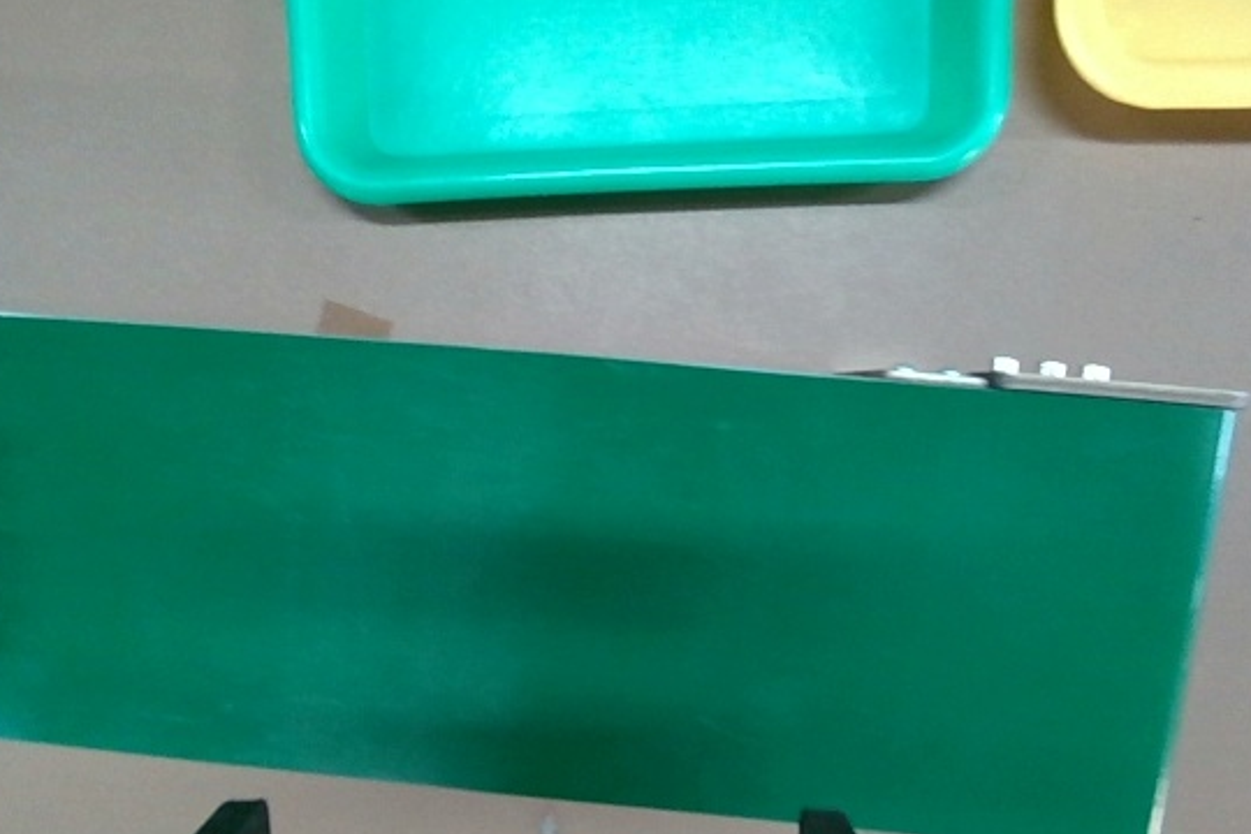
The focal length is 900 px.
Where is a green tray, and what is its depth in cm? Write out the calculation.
Position in the image: (459, 70)
Edge pixels: (295, 74), (1008, 74)
Apparent span = 1008 - 295 = 713 px
Actual span: about 25.1 cm
Depth = focal length * actual span / apparent span = 900 * 25.1 / 713 = 31.7 cm
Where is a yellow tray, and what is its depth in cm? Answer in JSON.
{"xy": [1168, 26], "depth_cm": 31.9}
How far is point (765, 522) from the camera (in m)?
0.286
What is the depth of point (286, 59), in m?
0.343
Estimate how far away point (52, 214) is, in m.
0.358
